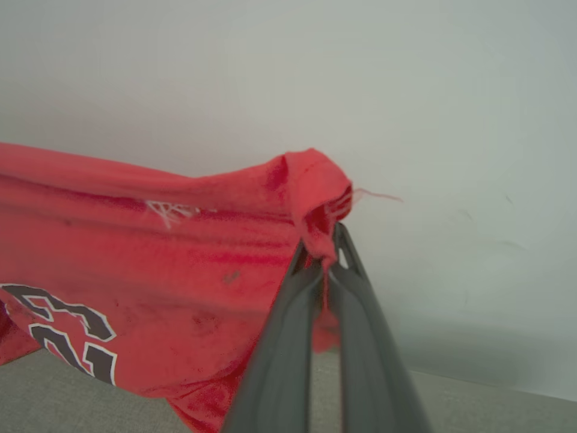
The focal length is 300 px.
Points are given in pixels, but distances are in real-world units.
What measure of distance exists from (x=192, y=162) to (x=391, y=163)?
0.580ft

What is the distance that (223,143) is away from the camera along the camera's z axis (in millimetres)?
257

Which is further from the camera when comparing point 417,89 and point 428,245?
point 428,245

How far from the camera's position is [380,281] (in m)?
0.330

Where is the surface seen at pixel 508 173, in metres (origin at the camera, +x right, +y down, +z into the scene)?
(0.173, -0.034, 0.211)

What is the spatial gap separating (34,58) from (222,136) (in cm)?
16.0

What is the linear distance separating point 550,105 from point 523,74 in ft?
0.103

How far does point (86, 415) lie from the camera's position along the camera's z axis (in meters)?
0.230

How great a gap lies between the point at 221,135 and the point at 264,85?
0.059 m

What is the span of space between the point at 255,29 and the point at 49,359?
309 millimetres

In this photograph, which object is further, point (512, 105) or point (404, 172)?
point (404, 172)

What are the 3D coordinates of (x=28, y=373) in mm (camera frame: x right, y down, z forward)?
(-213, 129, 254)

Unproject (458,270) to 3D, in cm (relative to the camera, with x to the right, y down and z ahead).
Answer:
(18.0, 5.8, 29.2)

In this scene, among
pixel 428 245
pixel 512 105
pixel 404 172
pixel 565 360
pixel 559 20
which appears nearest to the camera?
pixel 559 20

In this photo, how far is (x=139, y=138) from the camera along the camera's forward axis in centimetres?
27.4

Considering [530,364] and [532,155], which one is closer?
[532,155]

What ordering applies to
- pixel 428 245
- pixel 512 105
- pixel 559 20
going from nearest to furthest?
pixel 559 20
pixel 512 105
pixel 428 245

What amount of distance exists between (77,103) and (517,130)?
35.3cm

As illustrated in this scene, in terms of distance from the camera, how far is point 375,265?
315mm

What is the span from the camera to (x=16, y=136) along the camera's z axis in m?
0.309

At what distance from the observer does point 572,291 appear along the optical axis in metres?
0.275

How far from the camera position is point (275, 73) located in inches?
8.18

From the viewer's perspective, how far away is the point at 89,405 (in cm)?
23.4
